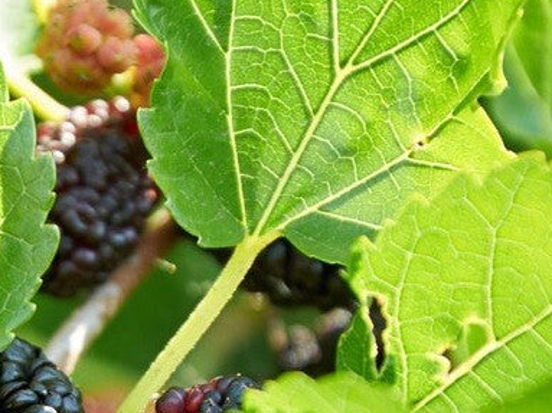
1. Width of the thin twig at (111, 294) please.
3 millimeters
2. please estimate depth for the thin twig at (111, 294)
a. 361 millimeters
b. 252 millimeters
b. 252 millimeters
